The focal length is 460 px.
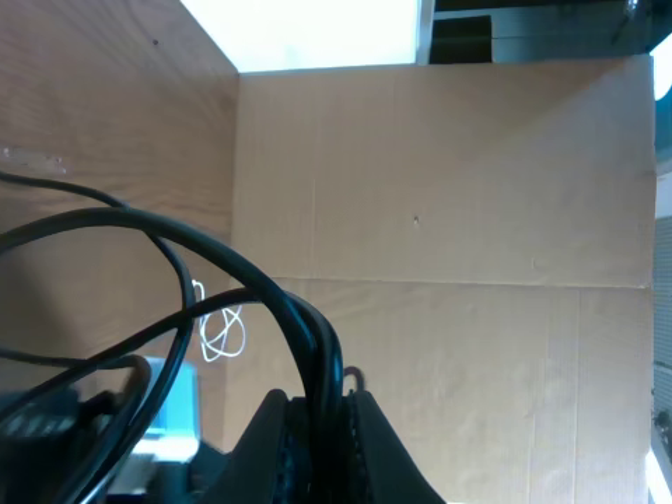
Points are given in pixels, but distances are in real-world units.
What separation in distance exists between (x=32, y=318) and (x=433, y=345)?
25.23 inches

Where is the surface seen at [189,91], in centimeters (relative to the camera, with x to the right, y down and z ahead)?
(-23.3, -25.5, 71.4)

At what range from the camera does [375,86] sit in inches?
34.12

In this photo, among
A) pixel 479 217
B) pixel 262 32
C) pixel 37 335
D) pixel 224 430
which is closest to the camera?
pixel 37 335

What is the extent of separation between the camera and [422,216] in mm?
849

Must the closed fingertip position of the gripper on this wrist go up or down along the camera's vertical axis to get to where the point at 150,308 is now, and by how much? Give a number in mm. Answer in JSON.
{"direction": "down", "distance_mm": 44}

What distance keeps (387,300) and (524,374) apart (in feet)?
0.908

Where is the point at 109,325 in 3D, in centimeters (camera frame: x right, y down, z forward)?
(-26.9, 8.7, 53.1)

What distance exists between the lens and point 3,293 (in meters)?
0.383

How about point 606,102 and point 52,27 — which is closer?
point 52,27

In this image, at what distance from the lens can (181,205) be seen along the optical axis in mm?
702

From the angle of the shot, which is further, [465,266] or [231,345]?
[231,345]

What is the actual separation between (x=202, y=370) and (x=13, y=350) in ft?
1.347

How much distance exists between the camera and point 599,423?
0.804 meters

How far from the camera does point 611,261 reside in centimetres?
80.0

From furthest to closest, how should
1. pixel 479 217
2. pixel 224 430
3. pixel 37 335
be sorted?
pixel 224 430, pixel 479 217, pixel 37 335

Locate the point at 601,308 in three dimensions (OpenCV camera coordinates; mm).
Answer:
(463, 99, 803)

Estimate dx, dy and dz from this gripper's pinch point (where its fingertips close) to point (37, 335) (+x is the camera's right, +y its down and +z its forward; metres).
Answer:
(-0.280, 0.045, 0.325)

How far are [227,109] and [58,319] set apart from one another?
21.73 inches

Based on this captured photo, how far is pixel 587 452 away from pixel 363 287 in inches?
19.27

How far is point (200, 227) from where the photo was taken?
773 mm

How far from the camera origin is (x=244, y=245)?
2.961ft

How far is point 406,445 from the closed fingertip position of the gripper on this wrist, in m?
0.833

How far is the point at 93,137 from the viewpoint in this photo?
1.613 ft

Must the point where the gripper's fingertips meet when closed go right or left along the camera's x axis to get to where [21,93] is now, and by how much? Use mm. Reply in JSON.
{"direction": "left", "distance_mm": 278}

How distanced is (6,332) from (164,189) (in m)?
0.309
